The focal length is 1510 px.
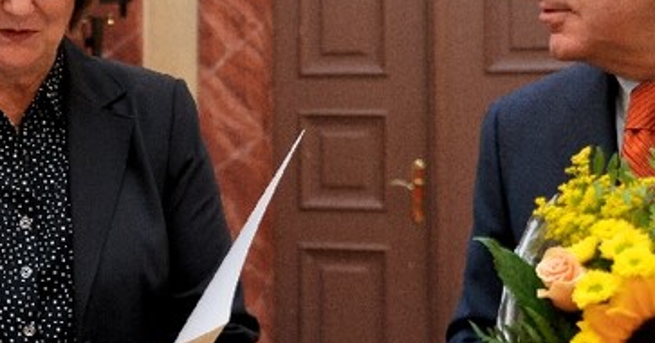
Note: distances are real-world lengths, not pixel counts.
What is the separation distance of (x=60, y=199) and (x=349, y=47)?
4598 mm

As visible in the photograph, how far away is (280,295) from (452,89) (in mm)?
1119

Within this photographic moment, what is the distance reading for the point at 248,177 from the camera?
6255mm

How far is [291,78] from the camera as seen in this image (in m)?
6.40

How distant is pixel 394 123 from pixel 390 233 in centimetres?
46

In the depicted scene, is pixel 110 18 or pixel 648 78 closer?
pixel 648 78

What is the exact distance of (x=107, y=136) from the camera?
1.88 metres

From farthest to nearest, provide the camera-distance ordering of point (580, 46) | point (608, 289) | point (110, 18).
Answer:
1. point (110, 18)
2. point (580, 46)
3. point (608, 289)

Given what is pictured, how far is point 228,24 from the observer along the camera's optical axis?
6.28 metres

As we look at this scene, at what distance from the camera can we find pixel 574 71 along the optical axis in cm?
187

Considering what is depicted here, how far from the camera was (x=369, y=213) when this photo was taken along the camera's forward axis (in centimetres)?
636

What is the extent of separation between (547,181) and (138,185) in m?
0.50

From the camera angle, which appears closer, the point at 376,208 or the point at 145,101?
the point at 145,101

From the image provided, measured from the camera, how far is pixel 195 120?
2.01m

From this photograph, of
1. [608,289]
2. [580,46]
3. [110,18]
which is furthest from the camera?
[110,18]

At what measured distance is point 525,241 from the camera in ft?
4.57

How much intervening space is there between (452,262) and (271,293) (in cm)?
76

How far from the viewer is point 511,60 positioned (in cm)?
622

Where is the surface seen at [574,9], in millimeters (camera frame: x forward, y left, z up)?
(1738, -273, 179)

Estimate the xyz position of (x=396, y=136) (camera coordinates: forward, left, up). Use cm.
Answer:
(633, -28, 14)

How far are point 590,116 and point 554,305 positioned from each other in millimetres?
559

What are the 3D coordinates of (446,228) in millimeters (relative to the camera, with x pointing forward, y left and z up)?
(6239, -481, -233)

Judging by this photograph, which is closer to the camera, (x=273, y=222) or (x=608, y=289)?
(x=608, y=289)
